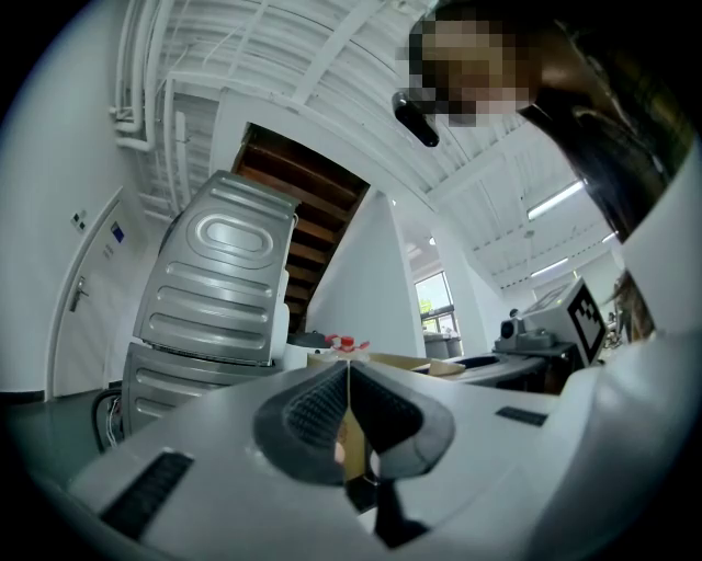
pixel 449,262 camera range:
1707 mm
pixel 313,214 z distance from camera:
1598 mm
deeper object, pixel 239,171 vs pixel 253,284:
pixel 239,171
pixel 214,276 z distance from camera:
486 mm
pixel 414,355 depth value:
919 mm
pixel 313,214 / pixel 253,284 distance:
1238 mm
depth to pixel 383,305:
1239 mm
